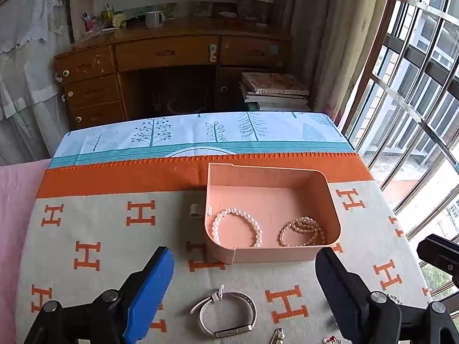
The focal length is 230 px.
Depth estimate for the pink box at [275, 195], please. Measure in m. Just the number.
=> 0.357
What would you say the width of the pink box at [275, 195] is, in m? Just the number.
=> 0.182
